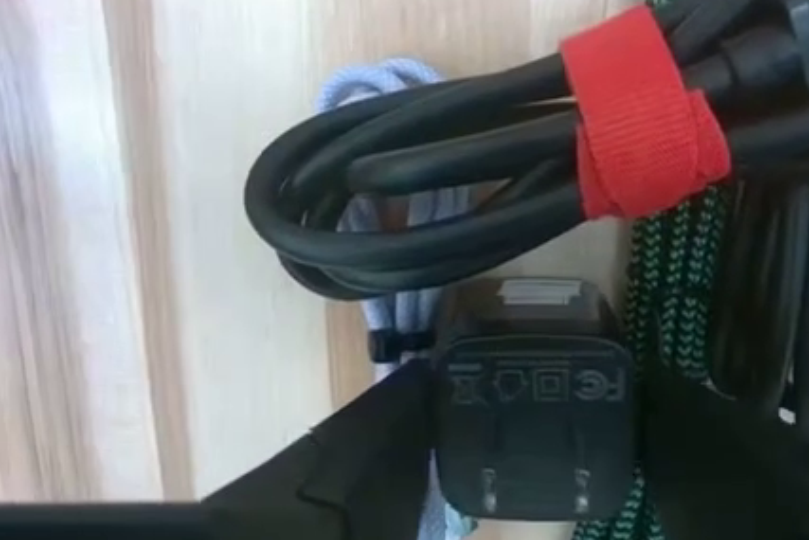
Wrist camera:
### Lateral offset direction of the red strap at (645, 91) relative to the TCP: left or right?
right

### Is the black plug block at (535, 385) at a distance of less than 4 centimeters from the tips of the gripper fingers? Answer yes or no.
yes

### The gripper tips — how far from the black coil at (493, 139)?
~4.6 centimeters

